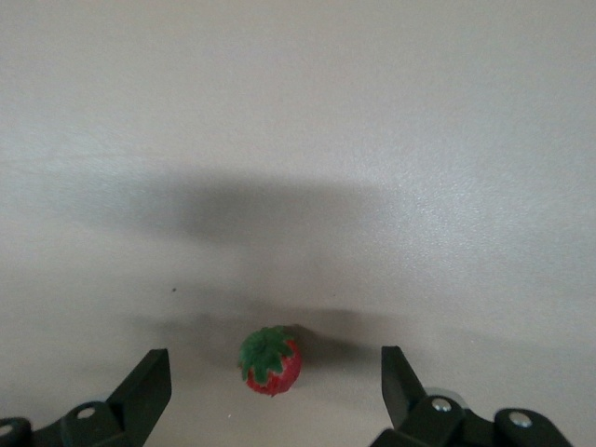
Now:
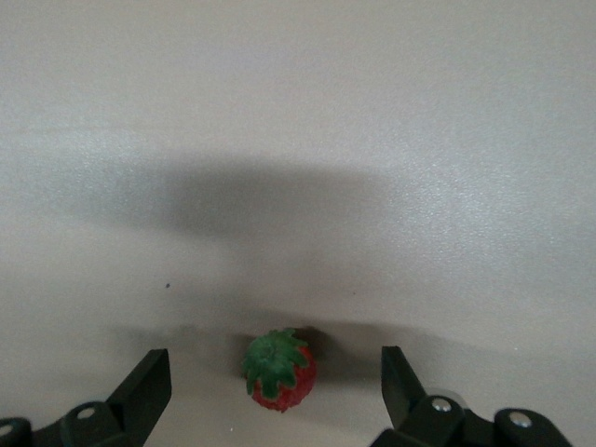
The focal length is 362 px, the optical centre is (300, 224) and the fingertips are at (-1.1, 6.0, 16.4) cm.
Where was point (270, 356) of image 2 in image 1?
[261, 348]
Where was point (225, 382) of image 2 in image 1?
[223, 370]
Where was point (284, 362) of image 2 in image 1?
[273, 353]
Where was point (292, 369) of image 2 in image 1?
[280, 359]
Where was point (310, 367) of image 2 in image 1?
[296, 357]
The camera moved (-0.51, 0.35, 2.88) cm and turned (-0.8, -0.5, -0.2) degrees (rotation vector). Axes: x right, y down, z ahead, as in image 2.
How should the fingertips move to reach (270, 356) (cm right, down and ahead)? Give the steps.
Same point in image 1: (261, 348)
Lens distortion: small
With the camera's turn undone = (261, 348) rotated by (0.8, 0.5, 0.2) degrees = (264, 342)
Parallax in y = 342 − 356 = -14 px
Pixels from centre = 342 − 224 = 118 px
Depth = (focal length × move down − pixels from centre × move ahead) / parallax = (362 × 0.35 − 118 × 2.88) / (-14) = (126.7 − 339.84) / (-14) = -213.14 / (-14) = 15.2 cm
Right of the camera = (x − centre x) × depth / focal length = (270 − 300) × 15.2 / 362 = -1.3 cm
Down from the camera = (y − centre y) × depth / focal length = (356 − 224) × 15.2 / 362 = 5.5 cm
Offset = (right, down, depth) − fingertips = (-1.3, 5.5, 15.2) − (-1.1, 6.0, 16.4) = (-0.2, -0.5, -1.2) cm
Would closing now pinch that exact spot? yes
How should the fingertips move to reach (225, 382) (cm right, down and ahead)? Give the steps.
Same point in image 1: (223, 370)
Lens distortion: small, but there's too little parallax to triangulate reliably
Estimated depth ≈ 17.6 cm
Right of the camera = (x − centre x) × depth / focal length = (225 − 300) × 17.6 / 362 = -3.6 cm
Down from the camera = (y − centre y) × depth / focal length = (382 − 224) × 17.6 / 362 = 7.7 cm
Offset = (right, down, depth) − fingertips = (-3.6, 7.7, 17.6) − (-1.1, 6.0, 16.4) = (-2.5, 1.7, 1.2) cm
Would closing now pinch that exact spot? no
